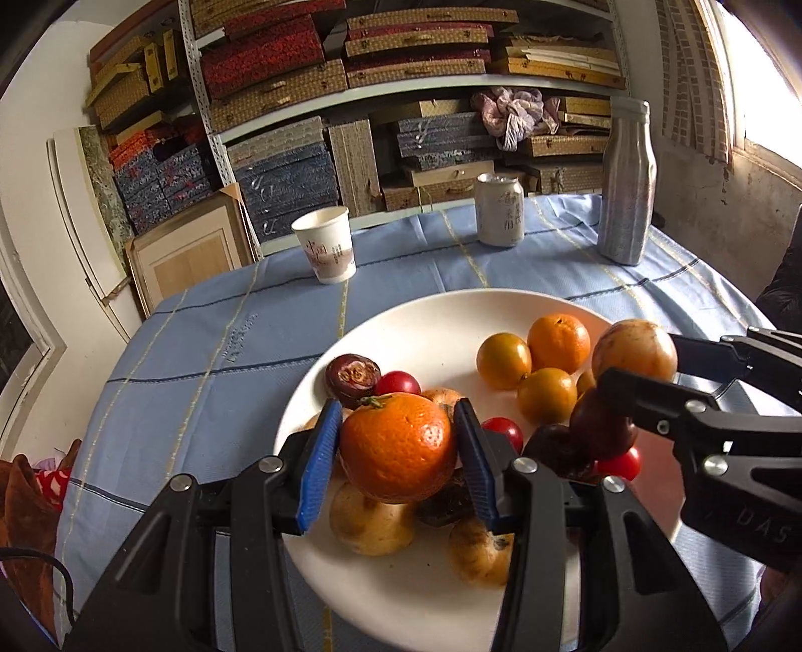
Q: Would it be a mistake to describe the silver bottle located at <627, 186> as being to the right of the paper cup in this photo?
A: No
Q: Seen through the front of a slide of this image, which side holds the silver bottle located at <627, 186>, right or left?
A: Right
